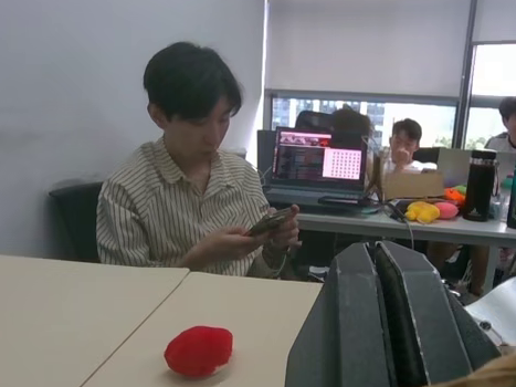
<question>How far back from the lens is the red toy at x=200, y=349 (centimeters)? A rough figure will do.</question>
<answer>~46 cm</answer>
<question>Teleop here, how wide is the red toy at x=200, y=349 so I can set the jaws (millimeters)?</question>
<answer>~70 mm</answer>
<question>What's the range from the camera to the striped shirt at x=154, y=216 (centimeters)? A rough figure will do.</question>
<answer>~97 cm</answer>
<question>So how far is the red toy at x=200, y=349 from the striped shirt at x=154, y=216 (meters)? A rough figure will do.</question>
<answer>~0.58 m</answer>
